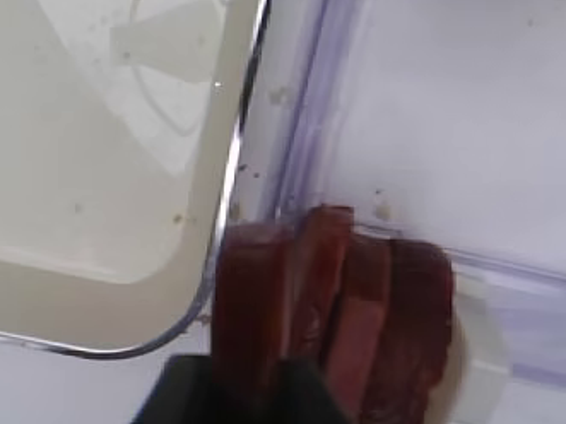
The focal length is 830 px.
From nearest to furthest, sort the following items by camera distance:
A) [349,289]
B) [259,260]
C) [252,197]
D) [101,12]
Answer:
[259,260] → [349,289] → [101,12] → [252,197]

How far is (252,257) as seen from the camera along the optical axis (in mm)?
111

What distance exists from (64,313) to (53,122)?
5.3 cm

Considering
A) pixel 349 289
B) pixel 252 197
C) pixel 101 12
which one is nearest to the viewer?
pixel 349 289

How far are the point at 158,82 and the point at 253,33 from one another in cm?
3.5

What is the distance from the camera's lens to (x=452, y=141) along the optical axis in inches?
8.87

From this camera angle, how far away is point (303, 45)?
0.22 m

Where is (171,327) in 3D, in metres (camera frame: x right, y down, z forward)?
(-0.029, 0.030, 0.219)

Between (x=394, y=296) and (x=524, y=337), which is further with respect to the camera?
(x=524, y=337)

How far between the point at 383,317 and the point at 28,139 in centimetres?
10.9

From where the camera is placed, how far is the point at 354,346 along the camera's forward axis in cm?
18.2

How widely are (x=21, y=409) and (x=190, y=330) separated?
0.201 ft

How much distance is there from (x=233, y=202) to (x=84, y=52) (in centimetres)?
5.7

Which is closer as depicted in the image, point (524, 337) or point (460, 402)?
point (460, 402)

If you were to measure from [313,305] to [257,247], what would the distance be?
6.9 centimetres

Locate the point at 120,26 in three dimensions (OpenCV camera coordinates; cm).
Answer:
(-4.2, -4.8, 21.3)

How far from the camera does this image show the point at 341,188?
0.23 meters

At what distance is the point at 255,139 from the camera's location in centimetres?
22.6

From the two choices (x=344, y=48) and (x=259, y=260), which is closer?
(x=259, y=260)

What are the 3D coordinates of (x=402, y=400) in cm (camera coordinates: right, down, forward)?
(2.6, 4.2, 18.7)

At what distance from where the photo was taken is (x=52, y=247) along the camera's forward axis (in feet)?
0.78

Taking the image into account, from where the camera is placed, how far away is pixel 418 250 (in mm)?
204

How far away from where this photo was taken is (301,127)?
0.23 meters
